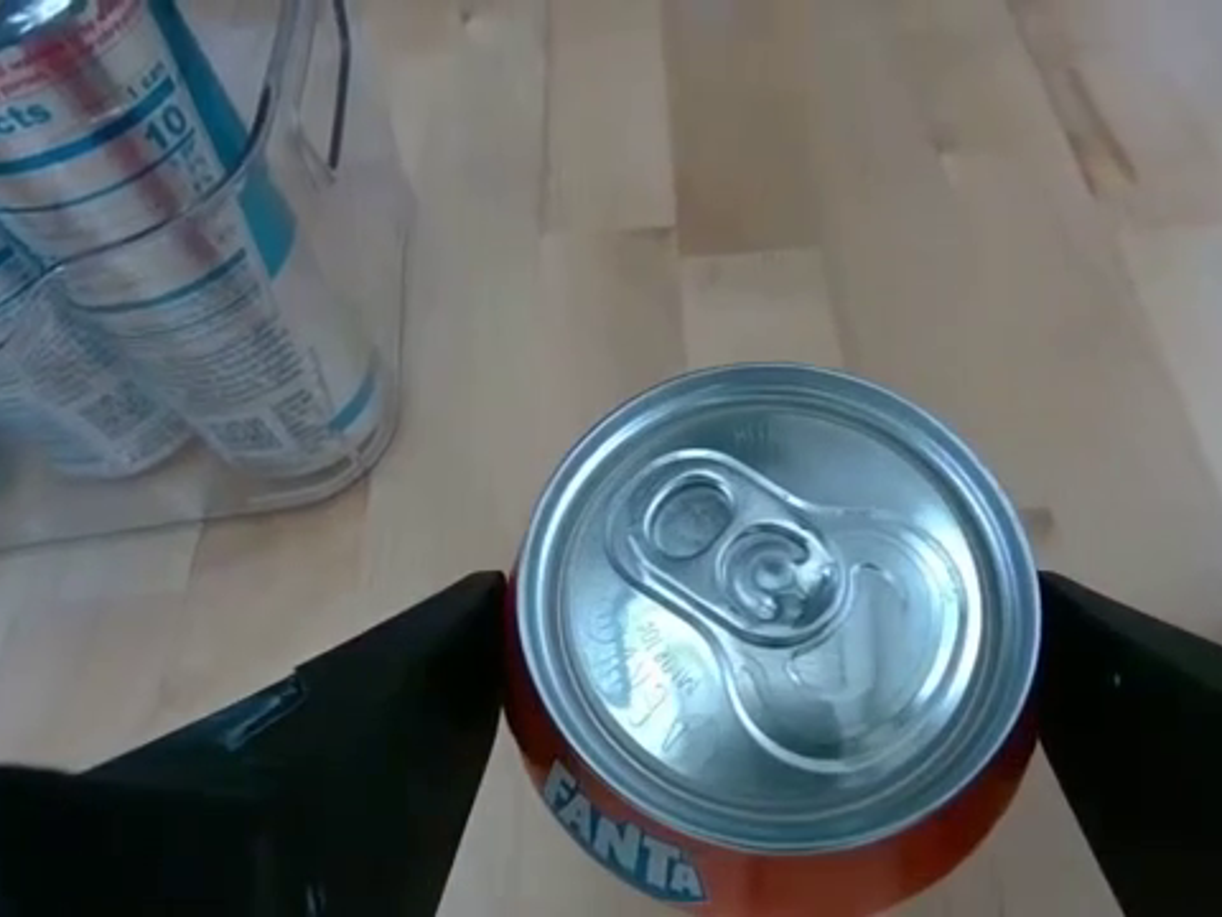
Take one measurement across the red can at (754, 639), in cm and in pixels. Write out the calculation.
Real size: about 5.6 cm
Opposite edges: (509, 633), (1036, 647)
Apparent size = sqrt((1036 - 509)^2 + (647 - 633)^2) = 527 px
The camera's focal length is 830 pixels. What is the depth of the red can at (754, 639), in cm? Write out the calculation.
Distance = focal length * real size / apparent size = 830 * 5.6 / 527 = 8.8 cm
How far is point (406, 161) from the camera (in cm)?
29.8
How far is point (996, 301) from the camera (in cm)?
25.4
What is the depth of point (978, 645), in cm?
8.7
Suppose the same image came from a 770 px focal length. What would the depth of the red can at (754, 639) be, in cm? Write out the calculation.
Distance = focal length * real size / apparent size = 770 * 5.6 / 527 = 8.2 cm
